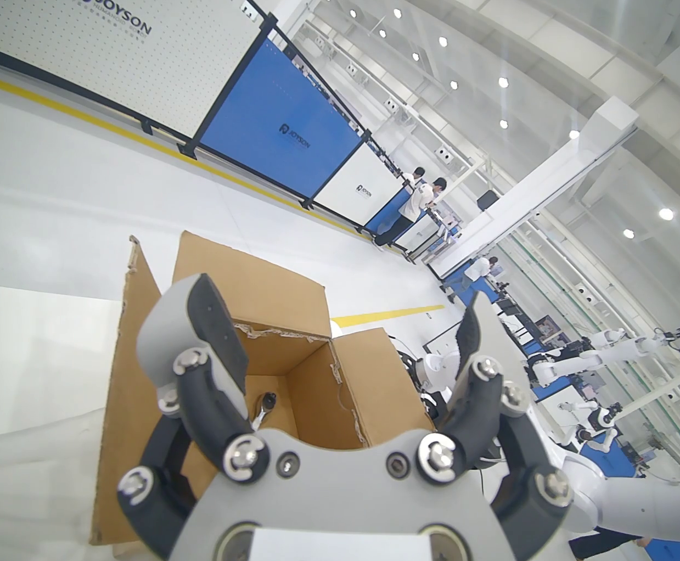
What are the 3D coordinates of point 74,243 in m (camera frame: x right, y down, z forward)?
(-1.105, -0.152, 1.044)

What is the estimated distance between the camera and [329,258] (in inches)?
112.42

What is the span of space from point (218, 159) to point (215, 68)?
0.80 m

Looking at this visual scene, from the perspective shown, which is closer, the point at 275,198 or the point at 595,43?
the point at 275,198

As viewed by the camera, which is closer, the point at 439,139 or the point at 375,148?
the point at 375,148

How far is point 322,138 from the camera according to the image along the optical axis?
2.65 meters

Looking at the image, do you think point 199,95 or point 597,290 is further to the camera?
point 597,290

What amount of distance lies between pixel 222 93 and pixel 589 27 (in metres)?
8.14

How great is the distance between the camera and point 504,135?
659.4 cm

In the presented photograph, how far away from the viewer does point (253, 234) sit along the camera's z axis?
208.6 centimetres

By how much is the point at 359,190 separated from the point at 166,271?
281.8cm

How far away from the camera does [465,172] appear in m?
6.74

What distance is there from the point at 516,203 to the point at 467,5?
5.21m

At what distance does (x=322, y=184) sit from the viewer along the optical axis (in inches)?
124.58

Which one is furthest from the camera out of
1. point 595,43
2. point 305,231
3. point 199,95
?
point 595,43

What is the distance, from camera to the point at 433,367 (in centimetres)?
54.1

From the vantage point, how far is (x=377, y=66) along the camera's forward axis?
6.50 metres

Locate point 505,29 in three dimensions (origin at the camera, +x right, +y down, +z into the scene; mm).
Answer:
(3949, -6017, 5685)

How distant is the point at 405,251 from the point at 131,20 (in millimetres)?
5378

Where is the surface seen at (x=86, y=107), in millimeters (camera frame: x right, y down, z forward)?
(-1647, -1119, 1585)

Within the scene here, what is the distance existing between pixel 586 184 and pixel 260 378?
9527 millimetres

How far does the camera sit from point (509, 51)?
5987mm

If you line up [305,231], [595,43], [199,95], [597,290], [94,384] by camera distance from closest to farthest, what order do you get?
[94,384], [199,95], [305,231], [595,43], [597,290]
